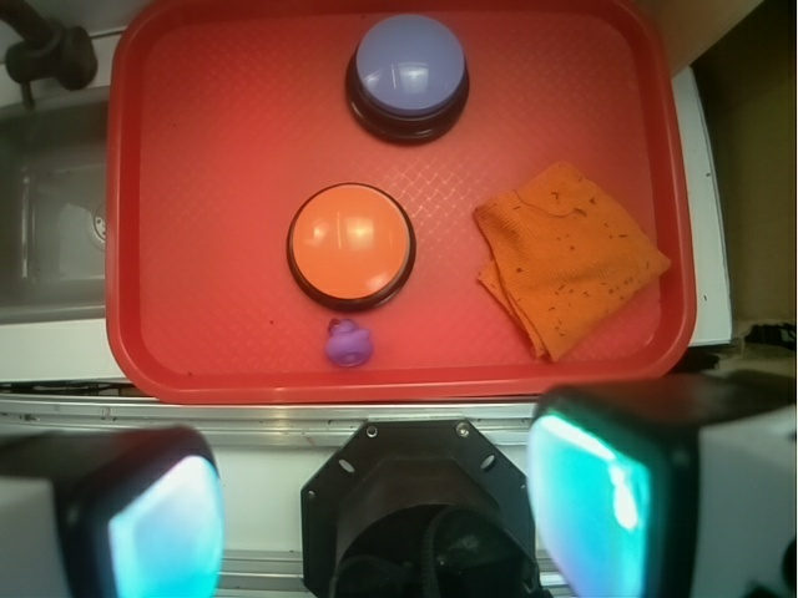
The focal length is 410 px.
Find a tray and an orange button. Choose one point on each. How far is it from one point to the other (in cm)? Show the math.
Tray: pixel (139, 223), depth ≈ 28.2 cm
Orange button: pixel (350, 244), depth ≈ 25.7 cm
Offset across the image ≈ 15.3 cm
Depth offset = 28.2 - 25.7 = 2.5 cm
Straight-line distance = √(offset across the image² + depth offset²) = √(15.3² + 2.5²) = 15.5 cm
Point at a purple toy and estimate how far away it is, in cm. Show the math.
Location: (348, 345)
Edge pixels: (349, 319), (349, 366)
Size in the image = 366 - 319 = 47 px
True size ≈ 3.1 cm
Depth = focal length · true size / size in the image = 410 · 3.1 / 47 = 27.0 cm
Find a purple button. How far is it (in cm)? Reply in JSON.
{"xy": [410, 69], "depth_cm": 26.1}
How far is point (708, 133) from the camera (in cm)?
31.3
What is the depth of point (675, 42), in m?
0.284
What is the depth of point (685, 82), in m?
0.315
